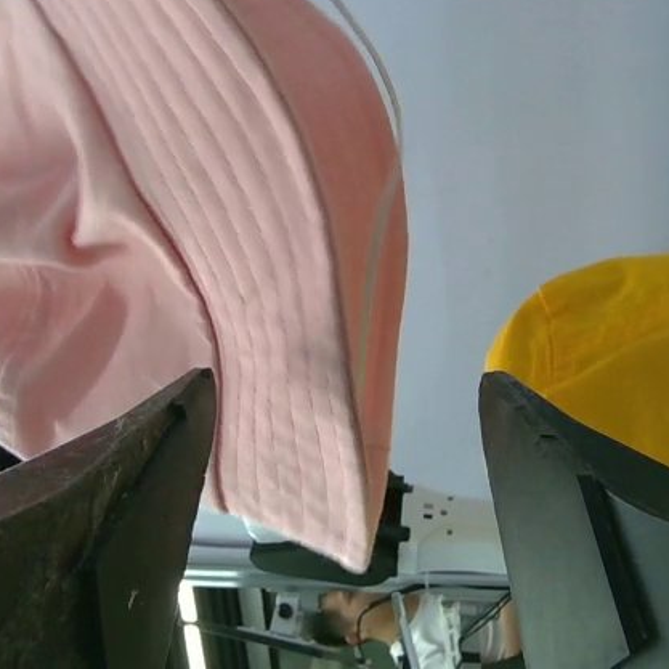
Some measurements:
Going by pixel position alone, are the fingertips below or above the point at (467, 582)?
above

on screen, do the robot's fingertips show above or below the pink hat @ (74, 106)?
below

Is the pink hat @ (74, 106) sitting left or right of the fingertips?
left

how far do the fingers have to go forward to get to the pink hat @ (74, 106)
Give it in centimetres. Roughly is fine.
about 7 cm

